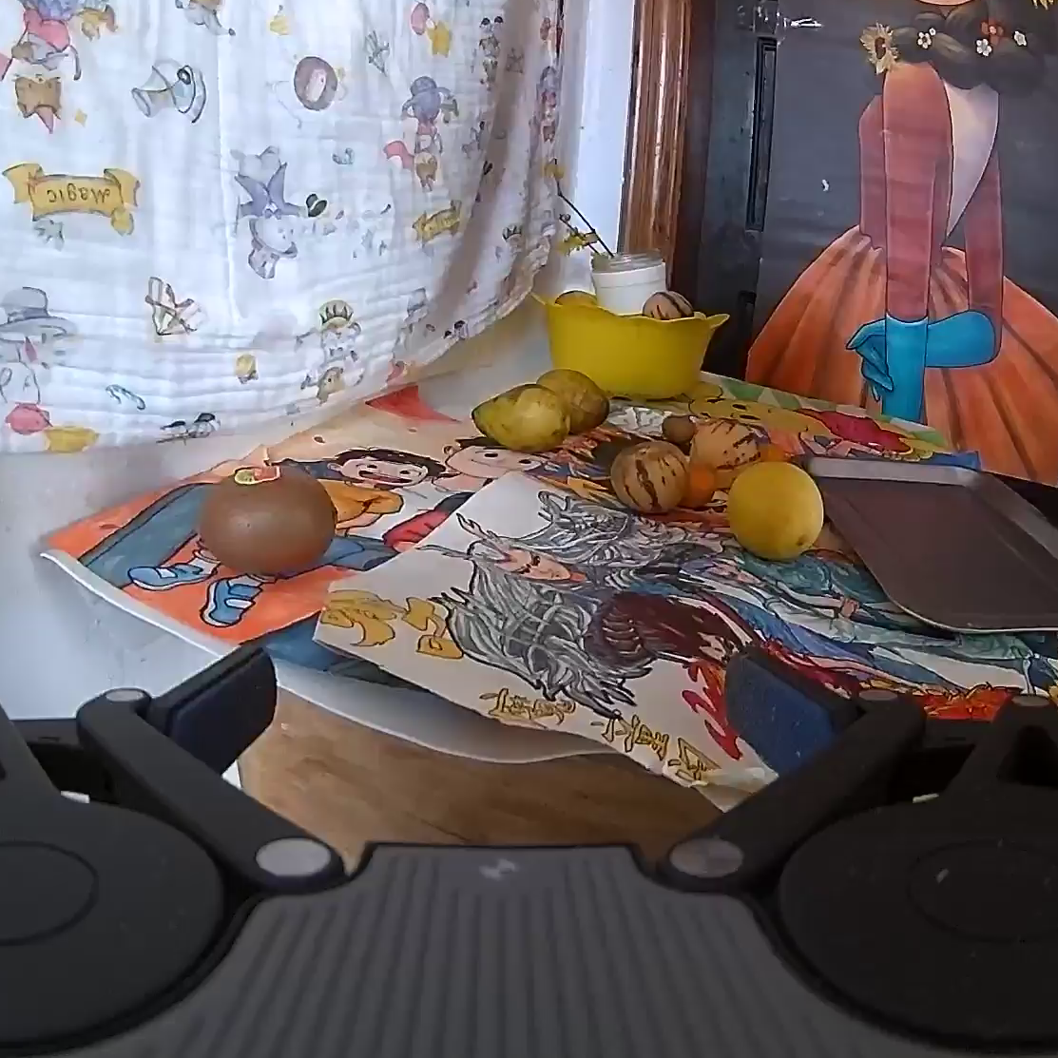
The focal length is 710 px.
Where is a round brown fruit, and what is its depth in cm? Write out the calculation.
Position in the image: (266, 521)
Edge pixels: (262, 482), (274, 579)
Apparent size = sqrt((274 - 262)^2 + (579 - 482)^2) = 98 px
Actual size: about 4.4 cm
Distance = focal length * actual size / apparent size = 710 * 4.4 / 98 = 31.9 cm
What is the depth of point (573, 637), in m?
0.271
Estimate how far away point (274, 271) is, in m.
0.374
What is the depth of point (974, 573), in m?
0.368
